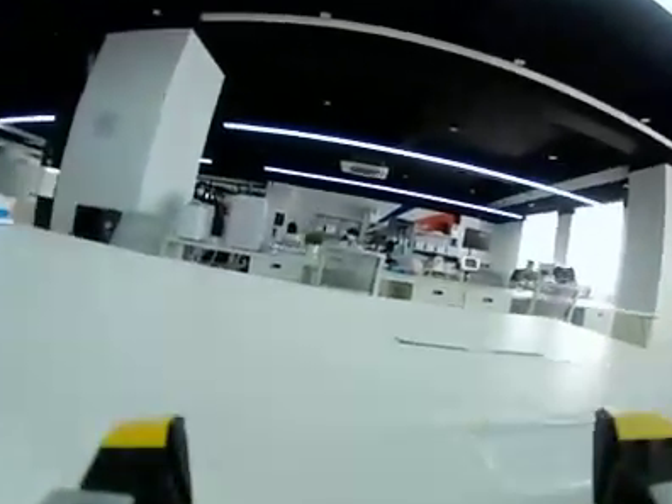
The photo places point (207,94) at a depth of 10.7 feet.
In the real scene, point (207,94) and point (613,128) are separated by 14.2 feet, point to point.
The camera is separated from point (613,128) by 9.2 feet.
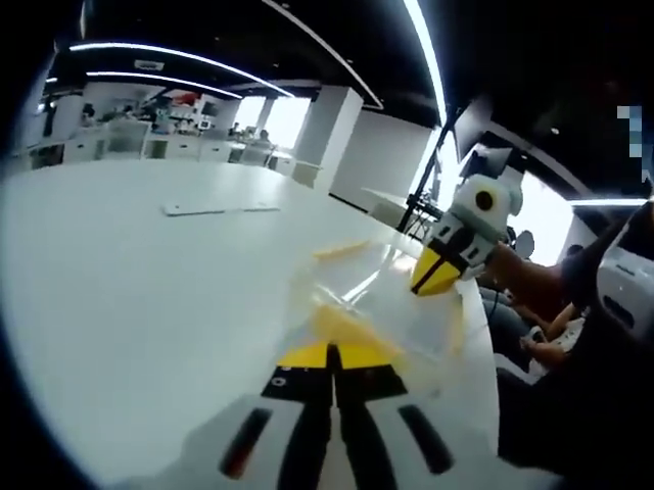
The photo places point (292,333) at a depth of 0.6 feet.
In the real scene, point (167,170) and point (287,128) are separated by 17.3 feet, point to point.
The camera is separated from point (287,128) by 16.2 feet.
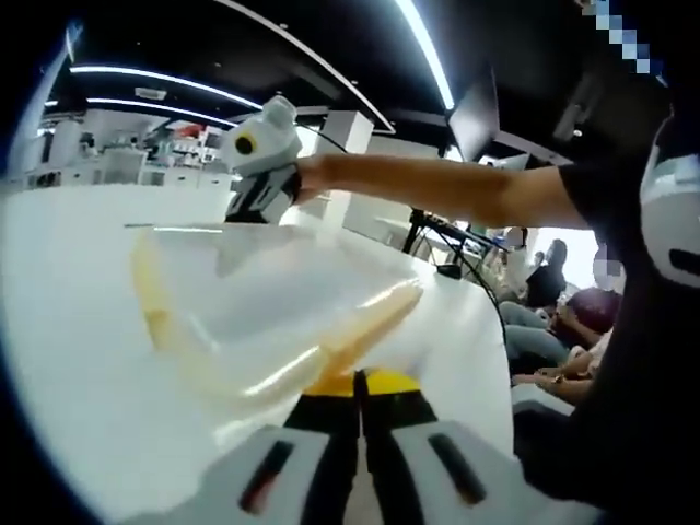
The photo places point (208,415) at a depth of 0.3 feet.
In the real scene, point (403,70) and point (208,415) are separated by 11.5 feet, point to point.
The camera is separated from point (482,194) by 0.9 feet.
